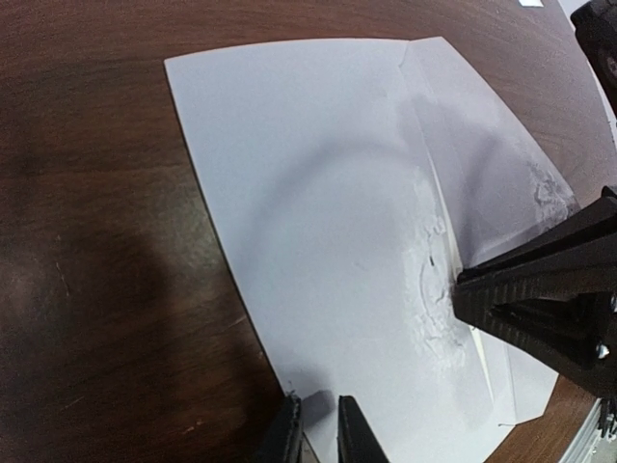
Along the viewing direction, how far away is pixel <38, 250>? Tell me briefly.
Roughly 6.6 cm.
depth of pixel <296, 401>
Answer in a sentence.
It's about 8.8 cm away.
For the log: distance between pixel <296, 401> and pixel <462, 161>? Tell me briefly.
Best guess: 12.4 cm.
